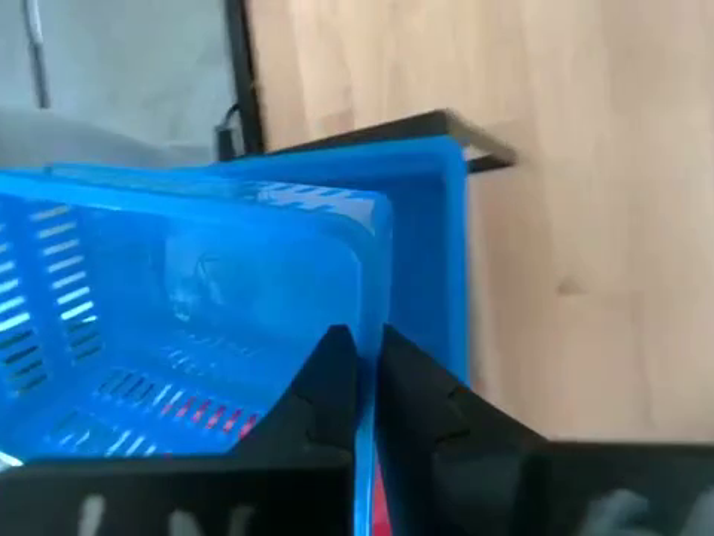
camera distance pixel (701, 26) minus pixel (14, 338) = 0.13 metres
pixel (128, 227) / pixel (58, 413) distance = 0.08 metres
pixel (136, 435) depth from viewpoint = 0.18 metres
pixel (128, 227) depth estimate = 0.19 metres
pixel (167, 389) range from camera = 0.19 metres
depth of pixel (58, 413) = 0.19 metres
pixel (118, 310) camera distance = 0.21 metres
